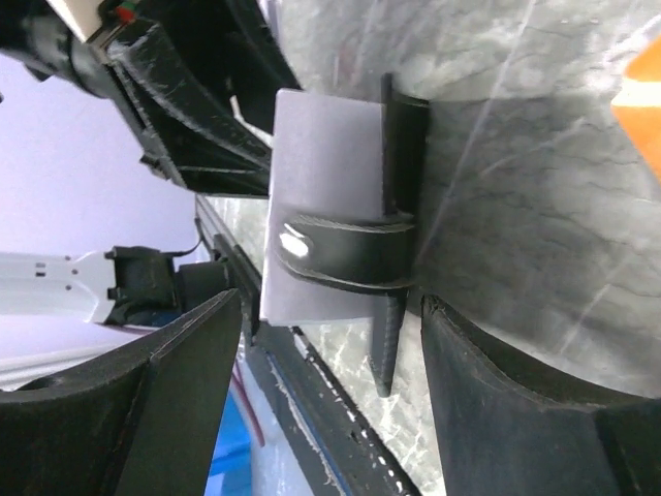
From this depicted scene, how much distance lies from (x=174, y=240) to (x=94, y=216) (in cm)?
13.4

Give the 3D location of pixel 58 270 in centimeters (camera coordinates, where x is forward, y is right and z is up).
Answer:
(45.3, -27.1, -2.2)

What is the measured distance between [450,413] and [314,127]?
0.092m

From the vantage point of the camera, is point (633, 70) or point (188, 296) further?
point (188, 296)

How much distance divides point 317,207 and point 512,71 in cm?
8.4

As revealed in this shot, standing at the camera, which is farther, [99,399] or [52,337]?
[52,337]

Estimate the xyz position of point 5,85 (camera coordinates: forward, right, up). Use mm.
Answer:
(639, -457, 229)

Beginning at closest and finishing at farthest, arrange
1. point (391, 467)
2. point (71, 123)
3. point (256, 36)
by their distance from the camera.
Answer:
point (256, 36), point (391, 467), point (71, 123)

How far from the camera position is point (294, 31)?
33.1cm

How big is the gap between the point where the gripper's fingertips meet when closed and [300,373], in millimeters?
259

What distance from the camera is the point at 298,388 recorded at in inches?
15.66

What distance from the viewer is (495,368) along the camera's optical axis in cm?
8.2

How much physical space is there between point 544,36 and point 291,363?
334mm

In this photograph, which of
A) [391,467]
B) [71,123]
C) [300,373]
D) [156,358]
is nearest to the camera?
[156,358]

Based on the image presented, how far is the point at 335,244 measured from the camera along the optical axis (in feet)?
0.448

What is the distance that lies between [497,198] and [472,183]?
15 mm

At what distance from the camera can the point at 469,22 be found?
0.171 m

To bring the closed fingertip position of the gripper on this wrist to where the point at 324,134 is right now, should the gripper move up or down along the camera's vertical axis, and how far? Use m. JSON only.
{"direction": "up", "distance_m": 0.054}

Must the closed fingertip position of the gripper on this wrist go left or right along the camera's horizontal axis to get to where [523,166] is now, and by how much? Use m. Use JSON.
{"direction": "right", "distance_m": 0.068}

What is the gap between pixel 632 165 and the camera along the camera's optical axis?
12.0 cm

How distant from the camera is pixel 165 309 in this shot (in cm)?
50.9

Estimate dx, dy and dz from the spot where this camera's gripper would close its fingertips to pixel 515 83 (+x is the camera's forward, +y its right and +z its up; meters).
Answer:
(0.004, 0.065, 0.075)

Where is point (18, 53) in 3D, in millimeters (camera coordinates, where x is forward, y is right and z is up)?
(240, -165, 103)

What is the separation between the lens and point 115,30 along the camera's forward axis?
0.609 ft

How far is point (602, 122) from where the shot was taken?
0.416 feet

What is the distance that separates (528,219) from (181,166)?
17.2 cm

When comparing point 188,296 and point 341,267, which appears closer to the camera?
point 341,267
